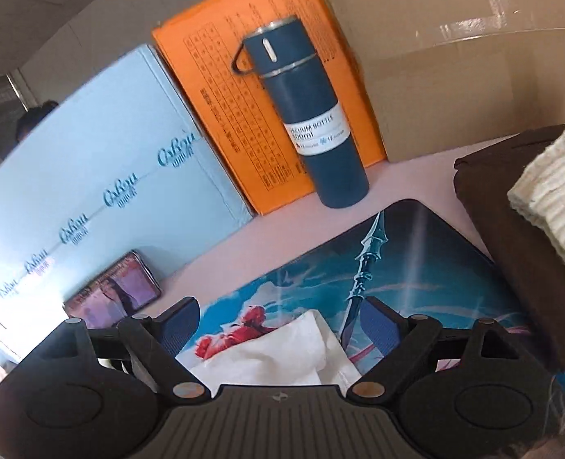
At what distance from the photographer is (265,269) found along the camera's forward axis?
0.282 meters

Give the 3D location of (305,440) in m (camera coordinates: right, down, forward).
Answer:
(0.004, 0.035, 0.043)

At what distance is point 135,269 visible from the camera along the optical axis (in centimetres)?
30.3

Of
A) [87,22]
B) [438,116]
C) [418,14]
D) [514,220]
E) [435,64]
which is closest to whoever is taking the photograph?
[514,220]

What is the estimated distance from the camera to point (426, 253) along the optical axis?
8.75 inches

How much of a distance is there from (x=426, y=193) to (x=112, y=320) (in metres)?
0.364

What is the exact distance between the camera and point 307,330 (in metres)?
0.210

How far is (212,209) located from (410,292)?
23.2cm

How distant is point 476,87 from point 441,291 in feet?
0.879

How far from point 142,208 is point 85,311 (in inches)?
5.76

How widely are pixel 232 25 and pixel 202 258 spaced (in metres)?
0.258

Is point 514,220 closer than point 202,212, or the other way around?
point 514,220

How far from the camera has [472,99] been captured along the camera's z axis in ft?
0.985

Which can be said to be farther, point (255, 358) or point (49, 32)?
point (49, 32)

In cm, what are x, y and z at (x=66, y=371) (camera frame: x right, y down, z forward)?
(-5.0, 3.3, 5.3)

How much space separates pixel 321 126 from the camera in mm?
274

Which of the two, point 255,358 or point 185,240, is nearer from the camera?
point 255,358

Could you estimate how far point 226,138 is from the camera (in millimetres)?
318

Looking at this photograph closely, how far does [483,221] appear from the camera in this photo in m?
0.193

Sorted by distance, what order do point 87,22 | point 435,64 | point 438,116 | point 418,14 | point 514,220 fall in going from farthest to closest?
point 87,22 > point 438,116 > point 435,64 > point 418,14 > point 514,220

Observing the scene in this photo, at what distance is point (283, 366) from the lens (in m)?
0.192

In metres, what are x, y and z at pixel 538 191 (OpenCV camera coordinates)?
(0.173, -0.026, 0.151)

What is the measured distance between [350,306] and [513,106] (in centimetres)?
34.1
